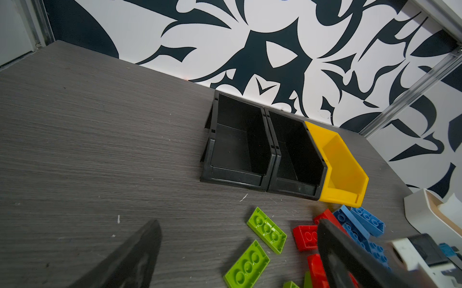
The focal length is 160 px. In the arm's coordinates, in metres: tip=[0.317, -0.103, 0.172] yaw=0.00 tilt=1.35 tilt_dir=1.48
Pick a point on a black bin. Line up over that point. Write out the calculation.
Black bin: pixel (239, 153)
Where the gripper would land: (183, 287)
Gap right in the image ≈ 0.072 m
Gap up in the image ≈ 0.220 m
Image right, in the arm's axes = (cos(yaw), sin(yaw)) = (cos(0.00), sin(0.00)) = (1.000, 0.000)
Image up, in the arm's axes = (-sin(yaw), cos(yaw)) = (0.000, 1.000)
Move = gap right * image right + gap up * image up = 0.072 * (1.000, 0.000) + 0.220 * (0.000, 1.000) = (0.072, 0.220) m
New position = tip + move = (0.317, -0.103) + (0.072, 0.220) = (0.389, 0.117) m
Length of the move = sqrt(0.072^2 + 0.220^2) = 0.231 m
Lined up before the move (within 0.02 m)? 0.231 >= 0.02, so no
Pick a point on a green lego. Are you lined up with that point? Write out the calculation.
Green lego: pixel (260, 223)
Where the gripper would land: (183, 287)
Gap right in the image ≈ 0.106 m
Gap up in the image ≈ 0.079 m
Image right, in the arm's axes = (cos(yaw), sin(yaw)) = (cos(0.00), sin(0.00)) = (1.000, 0.000)
Image up, in the arm's axes = (-sin(yaw), cos(yaw)) = (0.000, 1.000)
Move = gap right * image right + gap up * image up = 0.106 * (1.000, 0.000) + 0.079 * (0.000, 1.000) = (0.106, 0.079) m
New position = tip + move = (0.317, -0.103) + (0.106, 0.079) = (0.423, -0.024) m
Length of the move = sqrt(0.106^2 + 0.079^2) = 0.132 m
Lined up (within 0.02 m)? 0.132 >= 0.02, so no
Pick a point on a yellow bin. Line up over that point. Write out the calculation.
Yellow bin: pixel (347, 179)
Where the gripper would land: (183, 287)
Gap right in the image ≈ 0.346 m
Gap up in the image ≈ 0.202 m
Image right, in the arm's axes = (cos(yaw), sin(yaw)) = (cos(0.00), sin(0.00)) = (1.000, 0.000)
Image up, in the arm's axes = (-sin(yaw), cos(yaw)) = (0.000, 1.000)
Move = gap right * image right + gap up * image up = 0.346 * (1.000, 0.000) + 0.202 * (0.000, 1.000) = (0.346, 0.202) m
New position = tip + move = (0.317, -0.103) + (0.346, 0.202) = (0.663, 0.099) m
Length of the move = sqrt(0.346^2 + 0.202^2) = 0.401 m
Lined up before the move (within 0.02 m)? 0.401 >= 0.02, so no
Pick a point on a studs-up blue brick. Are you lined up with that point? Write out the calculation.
Studs-up blue brick: pixel (373, 224)
Where the gripper would land: (183, 287)
Gap right in the image ≈ 0.367 m
Gap up in the image ≈ 0.109 m
Image right, in the arm's axes = (cos(yaw), sin(yaw)) = (cos(0.00), sin(0.00)) = (1.000, 0.000)
Image up, in the arm's axes = (-sin(yaw), cos(yaw)) = (0.000, 1.000)
Move = gap right * image right + gap up * image up = 0.367 * (1.000, 0.000) + 0.109 * (0.000, 1.000) = (0.367, 0.109) m
New position = tip + move = (0.317, -0.103) + (0.367, 0.109) = (0.684, 0.006) m
Length of the move = sqrt(0.367^2 + 0.109^2) = 0.383 m
Lined up (within 0.02 m)? 0.383 >= 0.02, so no
